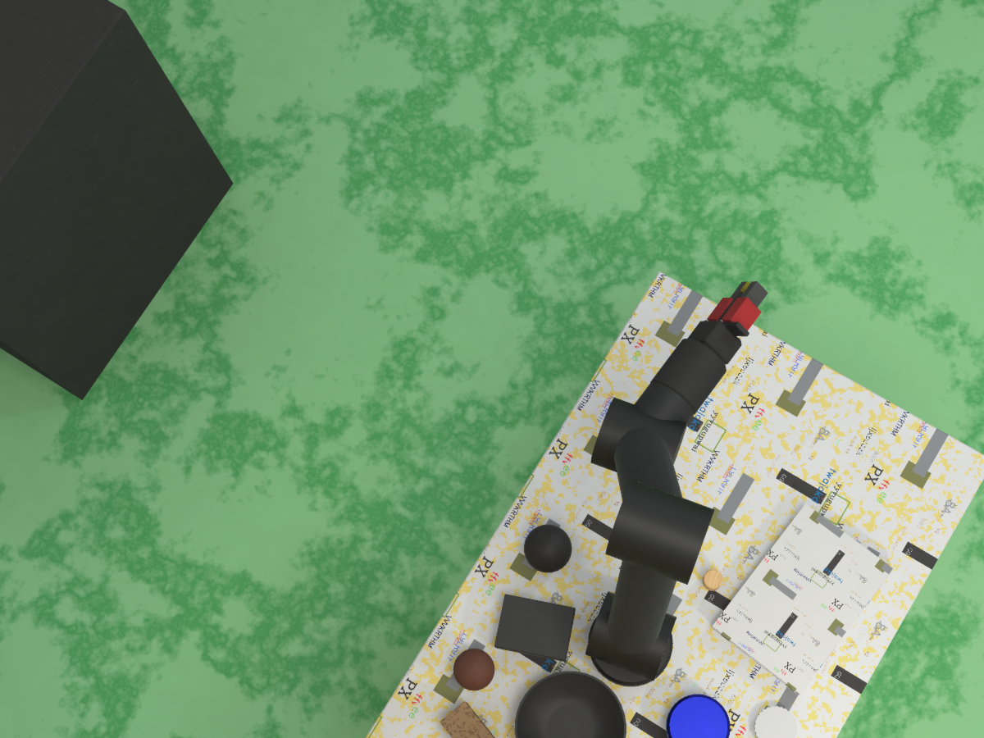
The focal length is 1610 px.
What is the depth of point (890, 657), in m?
2.85
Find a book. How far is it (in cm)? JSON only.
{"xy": [802, 599], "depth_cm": 220.1}
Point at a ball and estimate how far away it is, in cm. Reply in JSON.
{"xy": [548, 548], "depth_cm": 220.0}
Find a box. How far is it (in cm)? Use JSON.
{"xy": [535, 627], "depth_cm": 221.1}
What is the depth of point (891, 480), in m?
2.25
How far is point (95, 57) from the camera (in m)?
2.47
